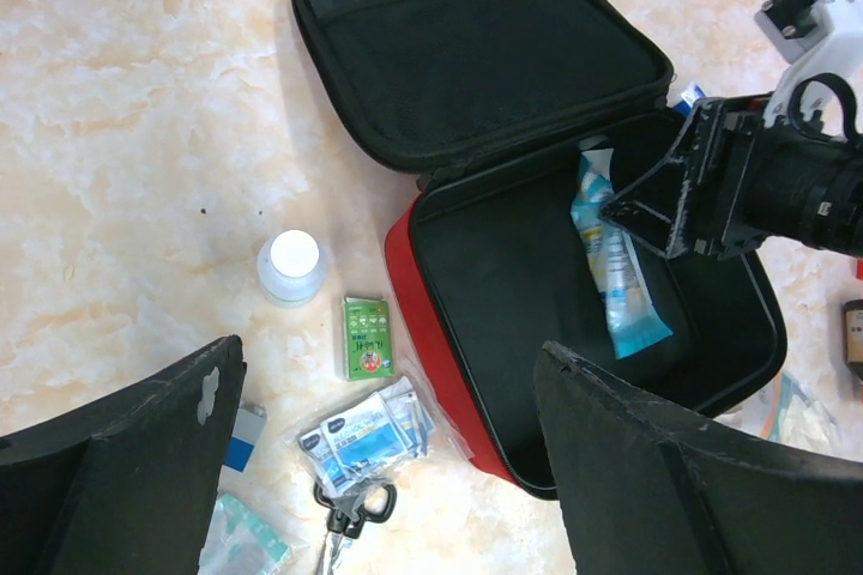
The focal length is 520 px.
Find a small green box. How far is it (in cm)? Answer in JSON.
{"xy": [366, 312], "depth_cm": 39.3}
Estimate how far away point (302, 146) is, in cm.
42.1
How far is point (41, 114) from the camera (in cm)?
38.4
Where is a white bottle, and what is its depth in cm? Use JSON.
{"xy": [291, 258], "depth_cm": 30.7}
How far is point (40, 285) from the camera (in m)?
0.37
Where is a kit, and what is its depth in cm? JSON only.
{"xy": [475, 84], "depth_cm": 37.4}
